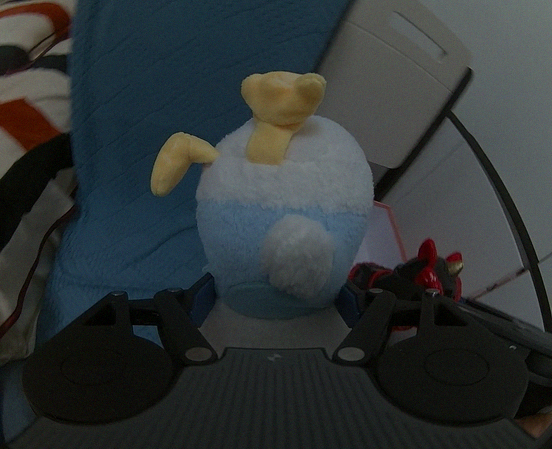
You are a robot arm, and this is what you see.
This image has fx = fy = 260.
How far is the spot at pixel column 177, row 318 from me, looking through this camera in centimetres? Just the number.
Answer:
8.4
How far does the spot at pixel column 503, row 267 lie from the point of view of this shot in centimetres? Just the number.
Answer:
39.9
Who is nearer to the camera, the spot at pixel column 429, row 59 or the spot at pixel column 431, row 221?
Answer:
spot at pixel column 429, row 59
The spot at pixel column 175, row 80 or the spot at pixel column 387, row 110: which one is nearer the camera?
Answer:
spot at pixel column 175, row 80
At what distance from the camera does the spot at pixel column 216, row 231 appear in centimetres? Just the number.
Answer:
11.4
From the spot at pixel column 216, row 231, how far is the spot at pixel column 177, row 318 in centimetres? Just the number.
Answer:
4.3
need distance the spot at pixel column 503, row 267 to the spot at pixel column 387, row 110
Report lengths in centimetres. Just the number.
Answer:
40.5
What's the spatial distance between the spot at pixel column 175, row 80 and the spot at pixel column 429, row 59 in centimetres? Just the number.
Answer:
44.0
